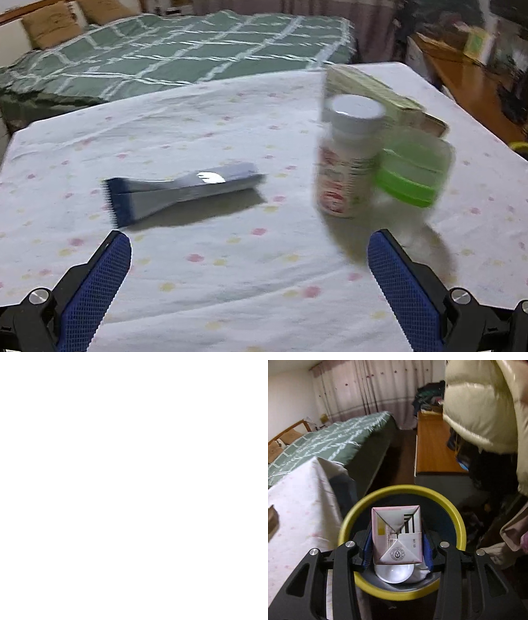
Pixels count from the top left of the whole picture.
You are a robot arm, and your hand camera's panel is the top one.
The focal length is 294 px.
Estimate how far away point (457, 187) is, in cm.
22.8
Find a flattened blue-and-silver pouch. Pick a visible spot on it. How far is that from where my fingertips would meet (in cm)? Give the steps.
Where the fingertips would meet: at (245, 232), depth ~ 13.1 cm
Flattened blue-and-silver pouch: at (182, 191), depth ~ 21.4 cm
Ahead = object depth - fingertip depth = 21.4 - 13.1 = 8.3 cm
Right of the fingertips ~ -4.7 cm
Down from the fingertips ~ -0.8 cm
Distance = sqrt(ahead**2 + right**2 + down**2) = sqrt(8.3**2 + (-4.7)**2 + (-0.8)**2) = 9.6 cm
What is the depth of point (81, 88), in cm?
106.2
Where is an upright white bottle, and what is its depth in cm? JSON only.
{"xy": [346, 160], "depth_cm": 18.7}
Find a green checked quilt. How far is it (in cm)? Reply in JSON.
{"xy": [177, 51], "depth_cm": 140.0}
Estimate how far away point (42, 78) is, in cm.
124.8
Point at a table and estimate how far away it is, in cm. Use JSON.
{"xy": [248, 317], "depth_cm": 15.3}
